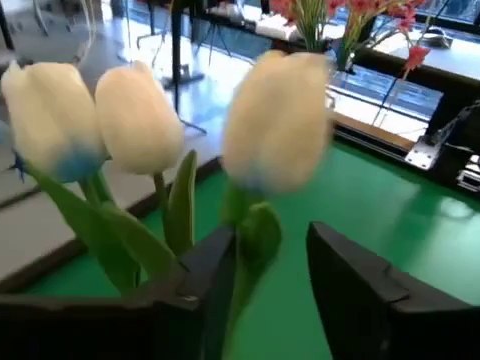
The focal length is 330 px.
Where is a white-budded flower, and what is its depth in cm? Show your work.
Position in the image: (143, 130)
Endpoints: (110, 69), (161, 171)
Apparent size = sqrt((161 - 110)^2 + (171 - 69)^2) = 114 px
True size ≈ 4.4 cm
Depth = focal length * true size / apparent size = 330 * 4.4 / 114 = 12.7 cm
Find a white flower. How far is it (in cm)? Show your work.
Position in the image: (47, 95)
Endpoints: (39, 63), (68, 181)
Apparent size = sqrt((68 - 39)^2 + (181 - 63)^2) = 122 px
True size ≈ 4.4 cm
Depth = focal length * true size / apparent size = 330 * 4.4 / 122 = 11.9 cm
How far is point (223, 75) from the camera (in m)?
3.48
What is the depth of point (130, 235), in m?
0.13
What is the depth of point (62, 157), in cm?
11.9
